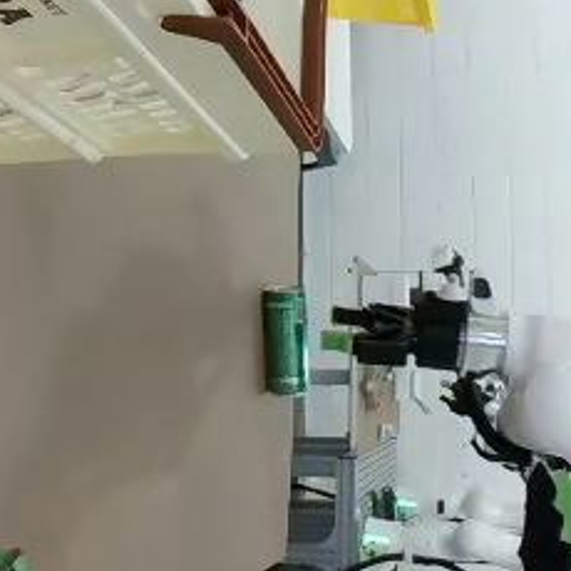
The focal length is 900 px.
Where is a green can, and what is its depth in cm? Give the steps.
Location: (281, 304)
Endpoints: (284, 288), (288, 395)
Apparent span = √((288 - 284)² + (395 - 288)²) = 107 px
Actual span ≈ 13.6 cm
Depth = focal length · actual span / apparent span = 900 · 13.6 / 107 = 114.4 cm
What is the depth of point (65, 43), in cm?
31.8
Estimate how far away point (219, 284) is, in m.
0.915
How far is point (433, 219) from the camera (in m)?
4.455
